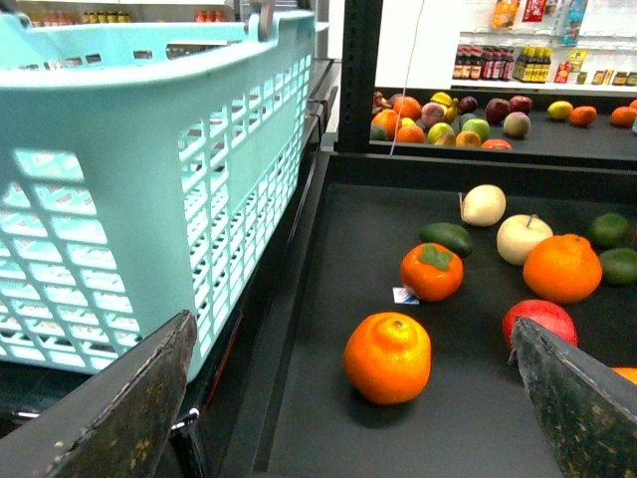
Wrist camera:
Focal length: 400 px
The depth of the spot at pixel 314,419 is 16.6 inches.
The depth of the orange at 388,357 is 16.0 inches.
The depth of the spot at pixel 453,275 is 22.7 inches.
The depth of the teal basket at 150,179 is 6.4 inches.
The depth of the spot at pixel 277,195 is 18.9 inches.
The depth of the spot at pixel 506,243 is 26.5 inches.
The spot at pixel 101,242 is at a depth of 6.9 inches.
